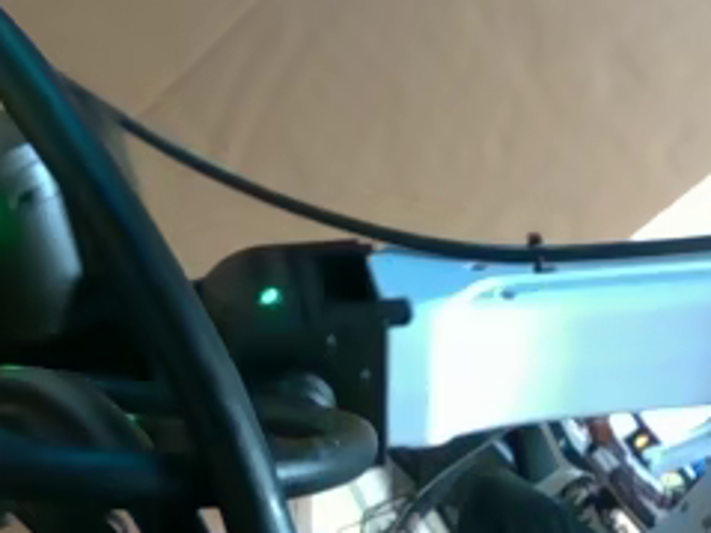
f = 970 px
Range to the point at (188, 260)? A rough figure will do. Answer in a sentence. It's roughly 0.97 metres from the lens.
Range to the point at (272, 305)? A rough figure will do. Answer in a sentence. It's roughly 0.30 metres from the lens.
Range to the point at (468, 391)? A rough figure will do. Answer in a sentence. It's roughly 0.32 metres from the lens.
